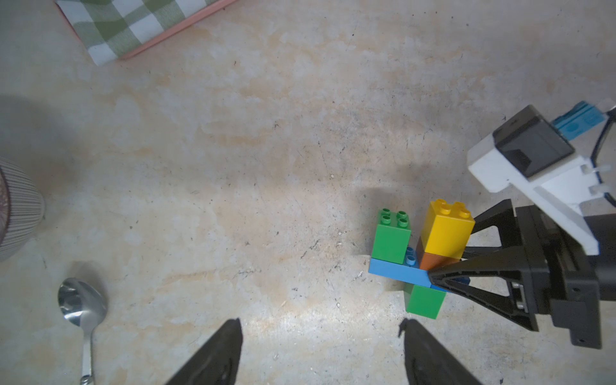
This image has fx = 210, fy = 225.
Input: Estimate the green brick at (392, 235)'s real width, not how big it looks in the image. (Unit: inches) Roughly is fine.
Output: 1 in.
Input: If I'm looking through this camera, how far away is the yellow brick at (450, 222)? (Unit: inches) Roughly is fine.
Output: 7 in.
